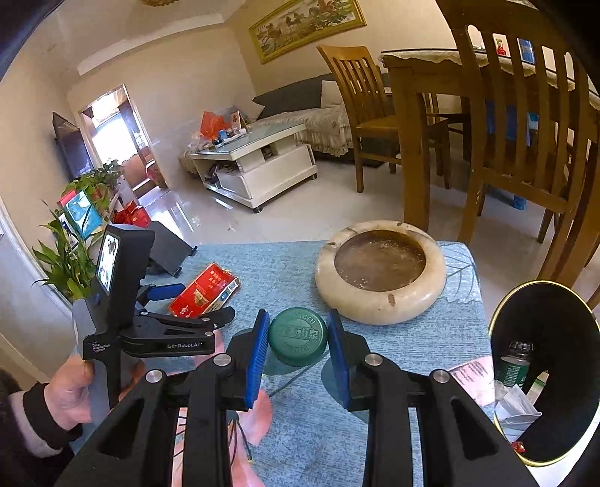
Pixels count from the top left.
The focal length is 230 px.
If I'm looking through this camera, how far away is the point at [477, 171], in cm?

approximately 49.6 centimetres

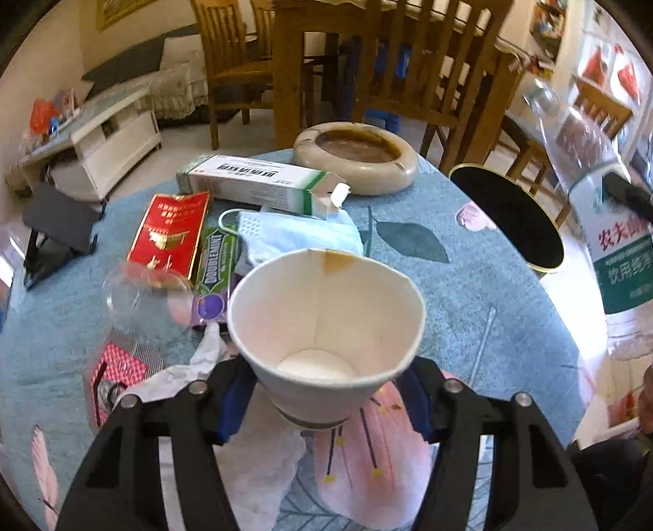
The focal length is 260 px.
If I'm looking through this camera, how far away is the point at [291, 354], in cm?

approximately 12.5 centimetres

